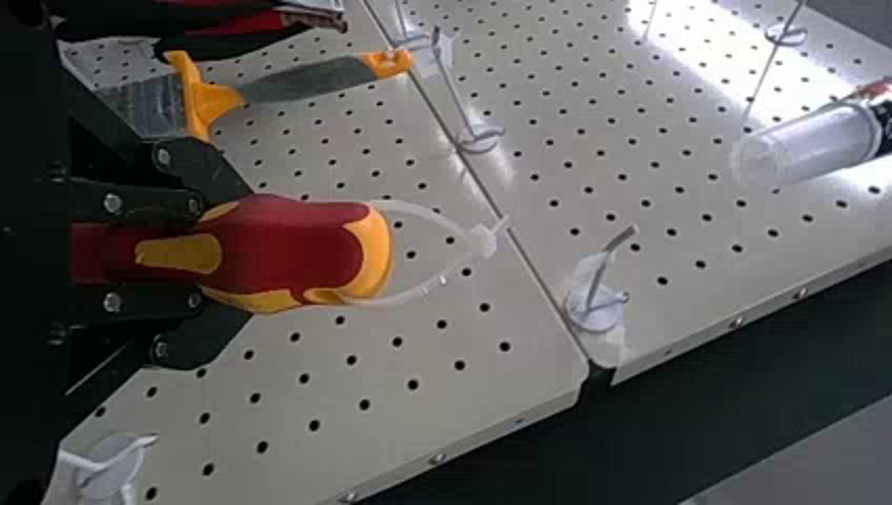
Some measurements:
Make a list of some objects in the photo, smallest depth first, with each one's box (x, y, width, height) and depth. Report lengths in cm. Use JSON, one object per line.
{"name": "clear plastic spray can", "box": [730, 78, 162, 109], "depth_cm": 20.2}
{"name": "white plastic hook", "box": [59, 433, 99, 72], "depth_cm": 23.9}
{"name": "white plastic hook", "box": [564, 225, 73, 110], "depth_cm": 27.3}
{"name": "white plastic hook", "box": [431, 25, 76, 129], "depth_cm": 37.3}
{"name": "white plastic hook", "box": [743, 0, 65, 124], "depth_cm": 42.6}
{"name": "white plastic hook", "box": [393, 0, 36, 46], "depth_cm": 48.4}

